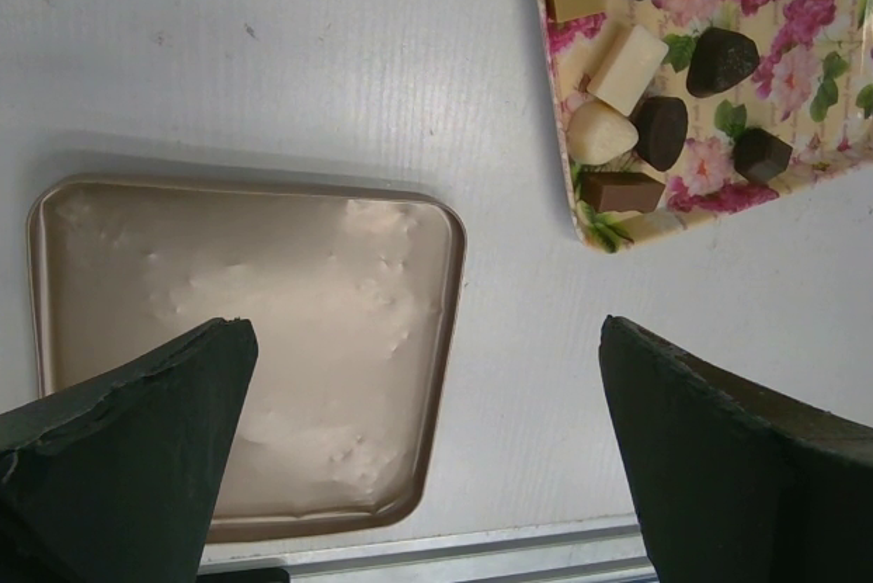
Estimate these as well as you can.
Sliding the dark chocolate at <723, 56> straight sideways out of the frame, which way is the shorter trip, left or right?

Right

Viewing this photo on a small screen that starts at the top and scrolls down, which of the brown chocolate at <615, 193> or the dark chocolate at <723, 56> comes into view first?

The dark chocolate

